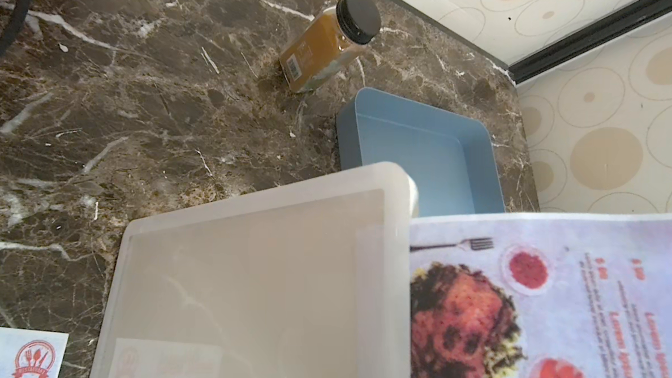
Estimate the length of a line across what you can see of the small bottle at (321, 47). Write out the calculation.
Actual size ≈ 10.7 cm
Edge pixels: (285, 75), (375, 7)
Apparent size = √((375 − 285)² + (75 − 7)²) = 113 px
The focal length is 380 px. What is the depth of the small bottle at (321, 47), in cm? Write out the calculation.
Distance from the camera = focal length × actual size ÷ apparent size = 380 × 10.7 ÷ 113 = 36.0 cm
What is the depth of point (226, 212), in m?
0.21
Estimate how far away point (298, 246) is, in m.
0.17
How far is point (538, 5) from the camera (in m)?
0.65
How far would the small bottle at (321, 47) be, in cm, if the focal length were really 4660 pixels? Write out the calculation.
Distance from the camera = focal length × actual size ÷ apparent size = 4660 × 10.7 ÷ 113 = 441.3 cm
